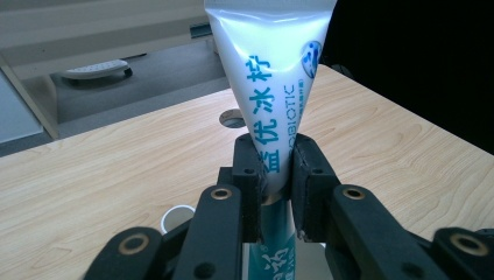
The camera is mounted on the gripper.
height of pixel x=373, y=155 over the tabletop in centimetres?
About 0.0 cm.

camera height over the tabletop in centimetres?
About 23.5 cm.

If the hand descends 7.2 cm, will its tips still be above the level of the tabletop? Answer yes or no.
Yes.

